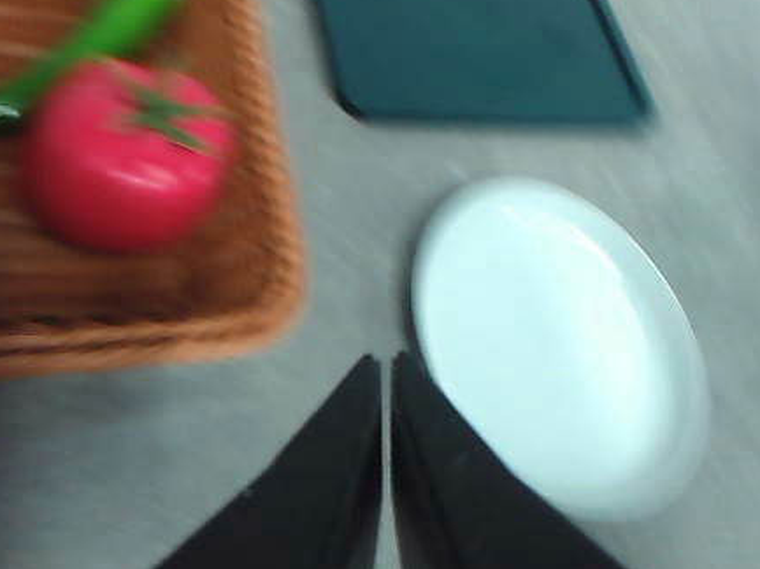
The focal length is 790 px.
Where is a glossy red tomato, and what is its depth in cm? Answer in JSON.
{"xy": [130, 144], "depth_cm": 30.0}
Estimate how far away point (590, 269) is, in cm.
49.1
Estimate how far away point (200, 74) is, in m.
0.390
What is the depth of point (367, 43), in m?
0.501
